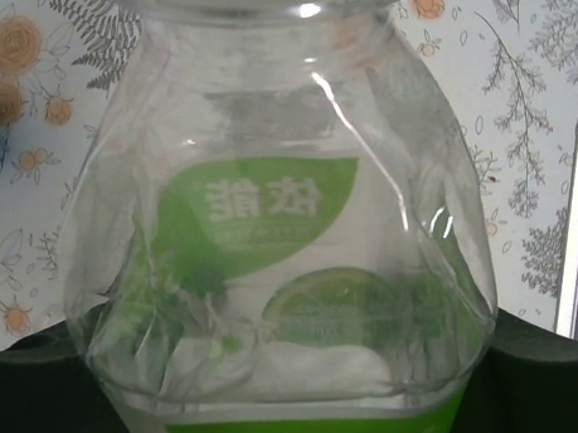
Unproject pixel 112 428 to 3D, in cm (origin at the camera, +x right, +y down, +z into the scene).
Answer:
(-2.7, 3.2, 7.6)

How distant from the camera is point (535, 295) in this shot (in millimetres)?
298

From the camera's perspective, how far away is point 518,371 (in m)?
0.06

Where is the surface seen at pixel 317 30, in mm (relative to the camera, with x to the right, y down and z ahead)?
(18, -118, 306)

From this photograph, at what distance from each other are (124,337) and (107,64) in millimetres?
285

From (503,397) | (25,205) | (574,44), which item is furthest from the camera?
(25,205)

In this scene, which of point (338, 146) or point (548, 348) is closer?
point (548, 348)

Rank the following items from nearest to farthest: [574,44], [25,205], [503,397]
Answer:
[503,397] → [574,44] → [25,205]

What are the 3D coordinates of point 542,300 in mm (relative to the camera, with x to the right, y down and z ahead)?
(153, 50, 297)

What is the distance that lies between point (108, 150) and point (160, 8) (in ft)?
0.32

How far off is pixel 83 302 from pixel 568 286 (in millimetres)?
299

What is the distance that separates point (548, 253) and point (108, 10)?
32.2 cm

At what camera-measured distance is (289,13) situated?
1.003ft

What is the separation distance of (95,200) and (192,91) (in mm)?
93

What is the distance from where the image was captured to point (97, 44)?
0.32m

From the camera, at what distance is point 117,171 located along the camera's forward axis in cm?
31.2

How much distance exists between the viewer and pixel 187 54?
0.32 metres

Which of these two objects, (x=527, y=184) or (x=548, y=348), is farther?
(x=527, y=184)

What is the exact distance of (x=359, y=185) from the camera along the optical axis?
0.31 meters

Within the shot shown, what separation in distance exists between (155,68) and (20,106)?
0.10 metres

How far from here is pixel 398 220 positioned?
307 mm

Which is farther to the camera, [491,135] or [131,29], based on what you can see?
[131,29]

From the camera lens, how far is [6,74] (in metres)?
0.33
